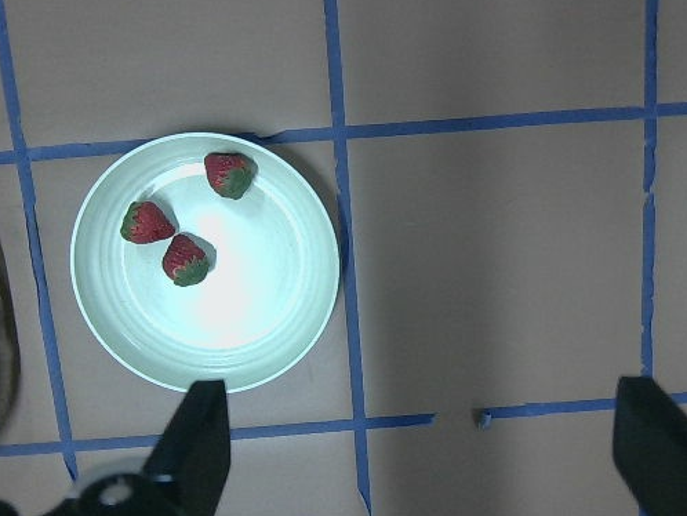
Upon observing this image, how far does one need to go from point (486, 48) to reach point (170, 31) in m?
0.23

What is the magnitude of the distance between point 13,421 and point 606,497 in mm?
494

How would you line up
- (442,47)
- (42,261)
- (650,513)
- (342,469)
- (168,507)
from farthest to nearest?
(342,469) > (42,261) > (442,47) > (650,513) > (168,507)

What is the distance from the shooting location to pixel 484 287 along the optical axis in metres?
0.51

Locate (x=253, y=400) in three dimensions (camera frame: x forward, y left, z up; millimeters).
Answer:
(526, 72, -115)

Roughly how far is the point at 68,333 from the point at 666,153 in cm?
48.5

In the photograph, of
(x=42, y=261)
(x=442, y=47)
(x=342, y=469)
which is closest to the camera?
(x=442, y=47)

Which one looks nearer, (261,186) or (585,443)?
(261,186)

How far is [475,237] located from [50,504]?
1.342 feet

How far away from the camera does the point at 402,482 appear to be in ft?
1.77

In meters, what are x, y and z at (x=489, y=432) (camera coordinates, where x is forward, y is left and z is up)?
(0.530, -0.120, -0.144)

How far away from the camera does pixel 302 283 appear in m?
0.50

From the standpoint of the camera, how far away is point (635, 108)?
476 mm

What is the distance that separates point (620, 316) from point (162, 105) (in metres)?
0.39

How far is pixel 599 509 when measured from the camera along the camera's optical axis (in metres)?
0.55

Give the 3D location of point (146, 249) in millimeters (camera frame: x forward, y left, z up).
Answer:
(496, 148, 7)

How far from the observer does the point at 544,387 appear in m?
0.52

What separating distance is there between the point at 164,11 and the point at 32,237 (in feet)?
0.65

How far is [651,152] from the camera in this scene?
19.03 inches

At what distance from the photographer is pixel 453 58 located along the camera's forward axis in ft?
1.54

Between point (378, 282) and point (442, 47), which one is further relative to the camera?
point (378, 282)

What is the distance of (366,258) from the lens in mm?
501
